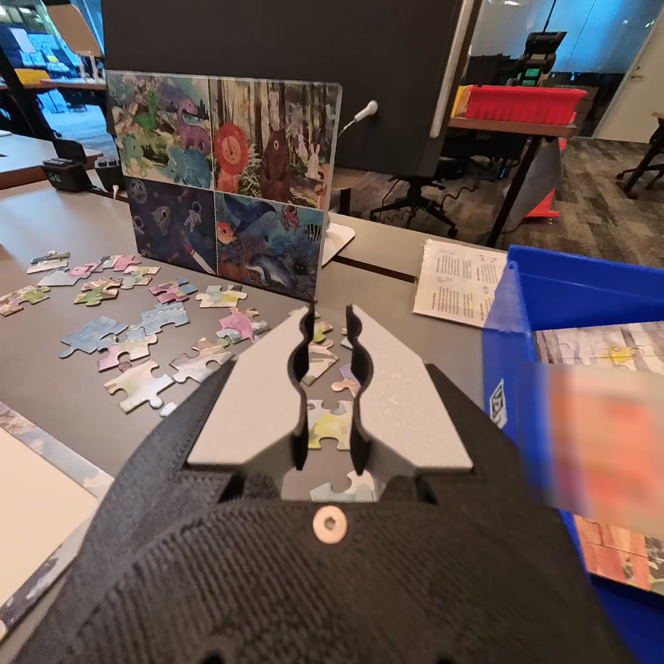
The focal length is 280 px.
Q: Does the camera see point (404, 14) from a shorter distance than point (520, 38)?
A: yes
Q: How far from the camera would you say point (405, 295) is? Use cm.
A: 38 centimeters
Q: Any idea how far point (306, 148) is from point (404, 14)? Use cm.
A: 14 centimeters
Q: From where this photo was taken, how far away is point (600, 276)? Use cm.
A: 26 centimeters
